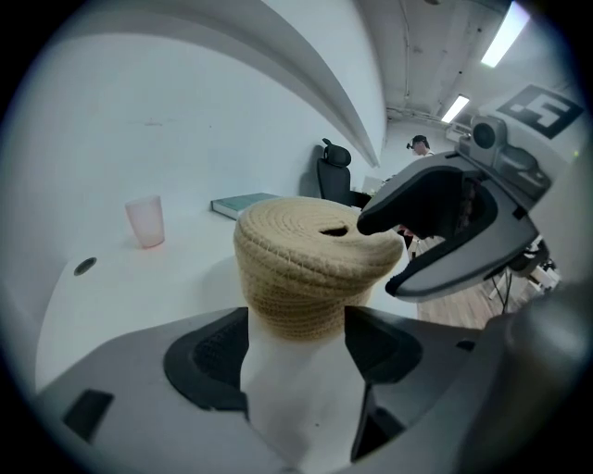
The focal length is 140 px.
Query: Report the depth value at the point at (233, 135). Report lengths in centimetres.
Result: Around 41.3 centimetres
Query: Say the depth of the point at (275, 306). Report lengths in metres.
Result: Around 0.092 metres
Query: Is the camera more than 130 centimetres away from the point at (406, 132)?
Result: Yes
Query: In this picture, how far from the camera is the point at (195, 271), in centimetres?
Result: Around 18.2 centimetres
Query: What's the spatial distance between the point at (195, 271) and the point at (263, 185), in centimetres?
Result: Around 53.0 centimetres
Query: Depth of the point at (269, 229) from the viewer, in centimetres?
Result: Around 9.9 centimetres
